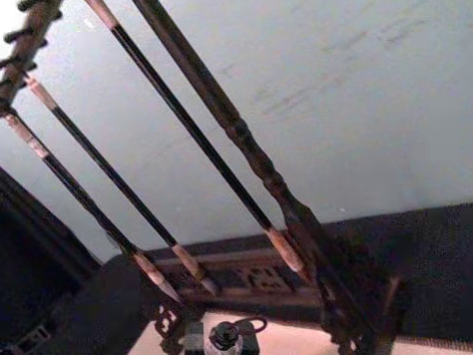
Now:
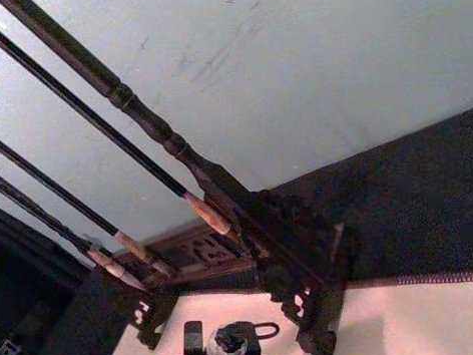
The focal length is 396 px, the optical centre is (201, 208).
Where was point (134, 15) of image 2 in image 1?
[225, 42]
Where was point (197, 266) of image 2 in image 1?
[245, 290]
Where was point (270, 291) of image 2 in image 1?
[330, 332]
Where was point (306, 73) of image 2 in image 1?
[380, 128]
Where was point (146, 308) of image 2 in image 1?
[174, 318]
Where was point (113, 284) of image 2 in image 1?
[148, 289]
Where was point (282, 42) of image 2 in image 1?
[365, 96]
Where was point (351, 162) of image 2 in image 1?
[402, 218]
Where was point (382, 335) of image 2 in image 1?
out of view
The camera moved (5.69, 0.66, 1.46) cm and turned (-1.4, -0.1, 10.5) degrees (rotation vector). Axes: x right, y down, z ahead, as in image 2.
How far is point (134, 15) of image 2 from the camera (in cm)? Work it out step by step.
Match in image 1: (225, 42)
Lens distortion: small
With the camera's turn undone = (225, 42) rotated by (1.4, 0.1, -10.5) degrees = (194, 29)
Parallax in x = 194 - 134 = 60 px
Pixels from centre = 194 - 201 = -7 px
Depth = (focal length * move right - pixels from centre * move ahead) / parallax = (396 * 5.69 - (-7) * 1.46) / 60 = (2253.24 - (-10.22)) / 60 = 2263.46 / 60 = 37.7 cm
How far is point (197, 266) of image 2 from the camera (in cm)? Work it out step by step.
Match in image 1: (245, 290)
Lens distortion: small
With the camera's turn undone = (245, 290) rotated by (1.4, 0.1, -10.5) degrees = (259, 271)
Parallax in x = 259 - 197 = 62 px
Pixels from centre = 259 - 201 = 58 px
Depth = (focal length * move right - pixels from centre * move ahead) / parallax = (396 * 5.69 - 58 * 1.46) / 62 = (2253.24 - 84.68) / 62 = 2168.56 / 62 = 35.0 cm
